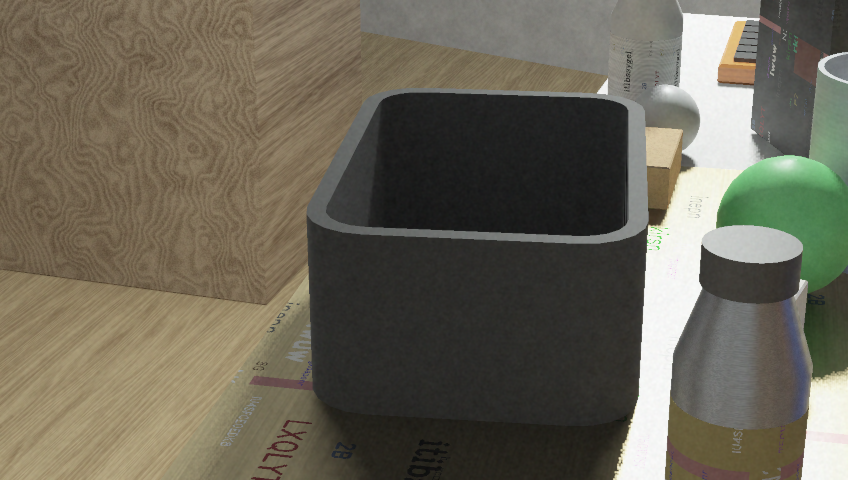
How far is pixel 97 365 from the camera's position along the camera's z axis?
2.741 meters

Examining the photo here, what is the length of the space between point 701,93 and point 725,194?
13.23 inches

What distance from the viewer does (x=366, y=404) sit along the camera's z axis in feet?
2.046

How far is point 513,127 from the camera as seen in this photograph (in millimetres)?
773

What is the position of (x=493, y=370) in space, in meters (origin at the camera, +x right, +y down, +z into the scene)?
(0.028, 0.052, 0.611)

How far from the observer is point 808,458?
59.2 cm

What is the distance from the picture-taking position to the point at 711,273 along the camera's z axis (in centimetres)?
45.5

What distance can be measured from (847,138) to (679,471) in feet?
1.017

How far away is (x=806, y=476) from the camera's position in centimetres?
57.9

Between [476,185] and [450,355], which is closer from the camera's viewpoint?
[450,355]

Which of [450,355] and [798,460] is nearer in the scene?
[798,460]

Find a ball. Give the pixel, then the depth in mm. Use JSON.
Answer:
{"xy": [794, 210], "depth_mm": 693}

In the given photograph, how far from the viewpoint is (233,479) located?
57.9 centimetres

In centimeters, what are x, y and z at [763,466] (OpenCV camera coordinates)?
(10.3, 6.9, 46.5)

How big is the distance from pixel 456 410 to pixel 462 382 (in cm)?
1.3

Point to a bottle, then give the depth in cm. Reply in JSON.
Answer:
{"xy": [741, 363], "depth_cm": 45.4}

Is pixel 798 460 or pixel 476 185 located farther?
pixel 476 185

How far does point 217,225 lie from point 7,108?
18.89 inches

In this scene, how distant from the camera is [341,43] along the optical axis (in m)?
3.204
